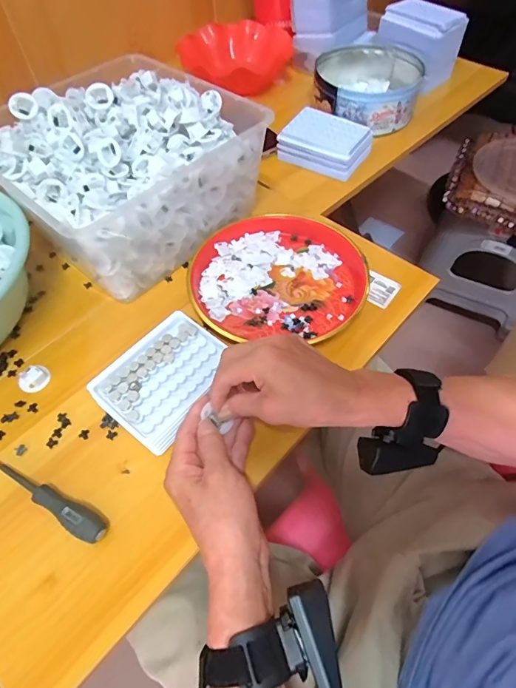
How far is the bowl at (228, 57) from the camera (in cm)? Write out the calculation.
Opposite edges: (177, 52), (293, 52)
True size ≈ 22.5 cm
Apparent size = 293 - 177 = 116 px
Focal length ≈ 410 px
Depth = focal length * true size / apparent size = 410 * 22.5 / 116 = 79.5 cm
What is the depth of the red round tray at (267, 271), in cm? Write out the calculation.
Opposite edges: (187, 279), (370, 279)
True size ≈ 23.6 cm
Apparent size = 370 - 187 = 183 px
Depth = focal length * true size / apparent size = 410 * 23.6 / 183 = 52.9 cm
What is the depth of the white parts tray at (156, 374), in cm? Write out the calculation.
Opposite edges: (204, 328), (120, 426)
True size ≈ 13.9 cm
Apparent size = sqrt((204 - 120)^2 + (426 - 328)^2) = 129 px
Depth = focal length * true size / apparent size = 410 * 13.9 / 129 = 44.2 cm
